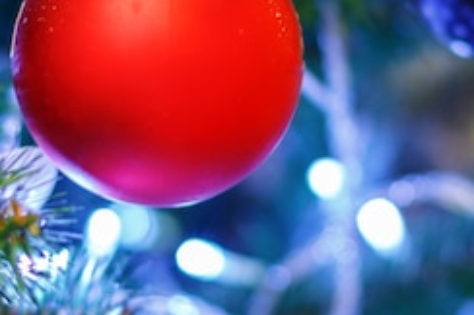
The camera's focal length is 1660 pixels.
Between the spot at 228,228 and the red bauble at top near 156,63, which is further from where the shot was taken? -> the spot at 228,228
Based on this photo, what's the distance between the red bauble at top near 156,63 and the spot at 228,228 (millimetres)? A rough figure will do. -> 328 mm
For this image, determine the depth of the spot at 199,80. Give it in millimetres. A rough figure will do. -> 434 mm
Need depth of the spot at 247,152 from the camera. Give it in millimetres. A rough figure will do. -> 447 mm
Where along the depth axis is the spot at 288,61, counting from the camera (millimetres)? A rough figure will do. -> 453 mm
